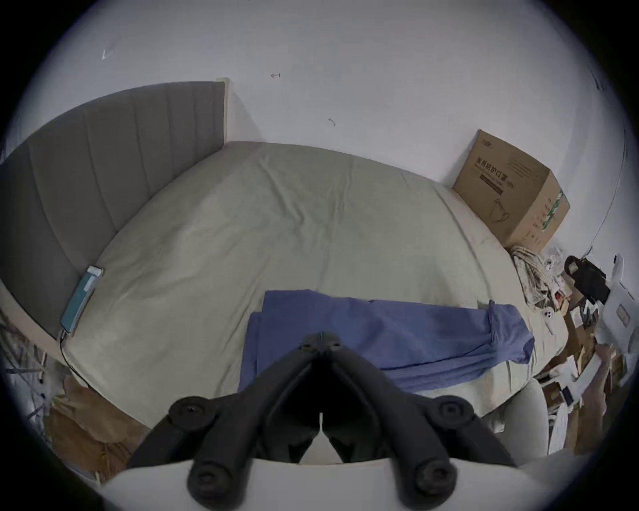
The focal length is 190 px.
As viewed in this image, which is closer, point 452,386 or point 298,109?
point 452,386

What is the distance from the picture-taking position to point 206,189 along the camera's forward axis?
1.559 ft

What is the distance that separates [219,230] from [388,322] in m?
0.366

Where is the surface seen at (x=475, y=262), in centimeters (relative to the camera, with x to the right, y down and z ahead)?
(49.6, 2.1, 47.3)

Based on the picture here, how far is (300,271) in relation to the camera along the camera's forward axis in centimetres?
33.1

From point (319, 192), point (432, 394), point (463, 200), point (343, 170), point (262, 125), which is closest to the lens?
point (432, 394)

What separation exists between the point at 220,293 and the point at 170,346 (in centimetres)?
11.7

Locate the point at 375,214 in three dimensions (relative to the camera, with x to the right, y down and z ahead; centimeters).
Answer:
(16.0, -12.0, 52.3)

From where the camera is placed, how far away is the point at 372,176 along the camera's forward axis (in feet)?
2.508

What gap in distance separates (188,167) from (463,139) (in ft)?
4.942

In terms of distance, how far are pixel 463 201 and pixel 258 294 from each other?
4.067 feet

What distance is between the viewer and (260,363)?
0.205 m

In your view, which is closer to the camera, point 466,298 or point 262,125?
point 466,298

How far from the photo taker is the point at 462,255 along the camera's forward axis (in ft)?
1.593

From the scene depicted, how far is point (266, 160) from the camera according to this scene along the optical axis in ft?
2.240

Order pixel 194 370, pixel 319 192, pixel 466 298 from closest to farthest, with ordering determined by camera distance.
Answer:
pixel 194 370
pixel 466 298
pixel 319 192

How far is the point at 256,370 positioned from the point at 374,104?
3.790 ft

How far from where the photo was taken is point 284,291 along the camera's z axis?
0.292 meters

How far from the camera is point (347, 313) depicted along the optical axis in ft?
0.832

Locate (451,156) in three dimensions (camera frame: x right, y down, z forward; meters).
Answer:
(0.852, -0.647, 0.925)

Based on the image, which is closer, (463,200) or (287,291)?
(287,291)

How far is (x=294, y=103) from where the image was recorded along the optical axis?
767mm

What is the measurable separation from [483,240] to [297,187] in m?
0.786
